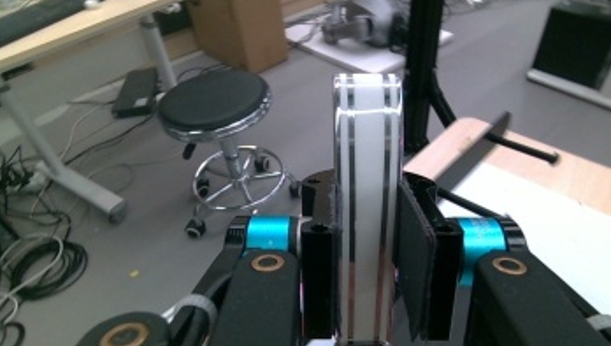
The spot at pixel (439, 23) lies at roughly 123.6 centimeters from the camera.
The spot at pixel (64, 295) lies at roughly 118.7 centimeters from the camera.
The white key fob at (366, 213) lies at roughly 8.9 centimeters from the camera.
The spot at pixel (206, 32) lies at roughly 232.6 centimeters from the camera.
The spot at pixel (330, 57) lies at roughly 226.1 centimeters from the camera.
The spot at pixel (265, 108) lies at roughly 109.8 centimeters from the camera.
